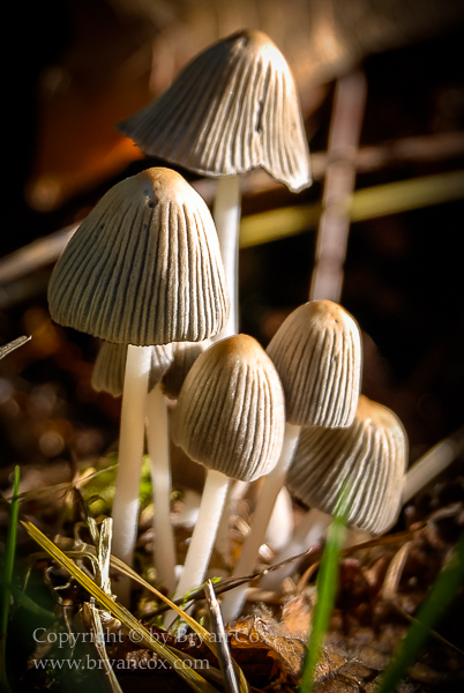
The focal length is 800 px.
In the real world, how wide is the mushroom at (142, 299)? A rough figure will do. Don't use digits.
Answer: Two centimetres.
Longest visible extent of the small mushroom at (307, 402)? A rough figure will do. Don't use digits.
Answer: Five centimetres.
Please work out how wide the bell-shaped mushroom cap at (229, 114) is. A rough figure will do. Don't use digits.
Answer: Three centimetres.
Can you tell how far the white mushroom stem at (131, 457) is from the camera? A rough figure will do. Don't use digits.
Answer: Twelve centimetres.
